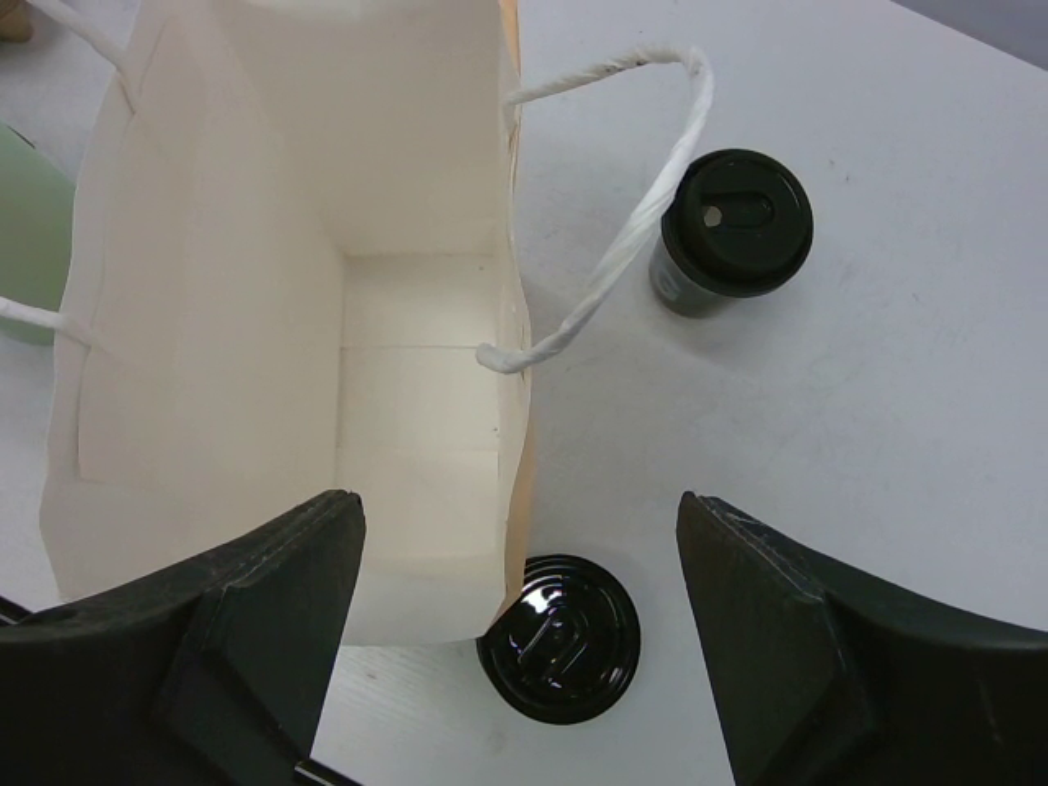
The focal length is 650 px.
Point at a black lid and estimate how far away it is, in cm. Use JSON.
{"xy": [562, 654], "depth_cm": 36.6}
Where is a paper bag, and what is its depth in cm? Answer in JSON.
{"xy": [264, 375], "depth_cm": 28.3}
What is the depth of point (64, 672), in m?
0.05
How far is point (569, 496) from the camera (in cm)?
42.7
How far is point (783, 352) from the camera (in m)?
0.46
